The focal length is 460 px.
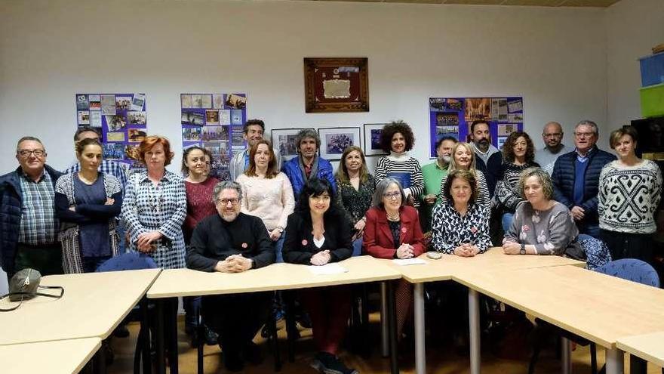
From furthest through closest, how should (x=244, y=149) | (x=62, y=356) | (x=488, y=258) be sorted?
(x=244, y=149)
(x=488, y=258)
(x=62, y=356)

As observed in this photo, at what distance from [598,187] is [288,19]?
325cm

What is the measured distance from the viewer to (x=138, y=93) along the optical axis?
448 centimetres

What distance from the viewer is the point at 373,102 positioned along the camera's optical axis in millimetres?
4871

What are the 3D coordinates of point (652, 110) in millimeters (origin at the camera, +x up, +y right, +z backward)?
(687, 2889, -4172)

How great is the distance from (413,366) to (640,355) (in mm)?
1720

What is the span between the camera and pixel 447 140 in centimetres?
418

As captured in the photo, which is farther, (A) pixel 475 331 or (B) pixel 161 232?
(B) pixel 161 232

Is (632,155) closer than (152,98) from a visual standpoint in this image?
Yes

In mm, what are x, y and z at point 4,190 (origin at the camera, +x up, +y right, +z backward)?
(-21, -2261, -3197)

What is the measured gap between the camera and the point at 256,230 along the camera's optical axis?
311cm

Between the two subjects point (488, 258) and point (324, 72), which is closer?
point (488, 258)

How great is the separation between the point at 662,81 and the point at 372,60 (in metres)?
2.65

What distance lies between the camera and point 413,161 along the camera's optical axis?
4195mm

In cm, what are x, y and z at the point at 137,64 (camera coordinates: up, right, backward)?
(118, -188, -447)

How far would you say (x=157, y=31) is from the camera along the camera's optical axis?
4.49 meters

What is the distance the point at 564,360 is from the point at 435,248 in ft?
3.47

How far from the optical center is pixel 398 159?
4.20 metres

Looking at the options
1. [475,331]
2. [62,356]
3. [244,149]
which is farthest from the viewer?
[244,149]

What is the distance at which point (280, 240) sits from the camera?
3611 mm

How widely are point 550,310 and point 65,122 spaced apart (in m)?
4.36

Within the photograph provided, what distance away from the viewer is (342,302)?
3016mm

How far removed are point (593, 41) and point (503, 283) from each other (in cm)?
423
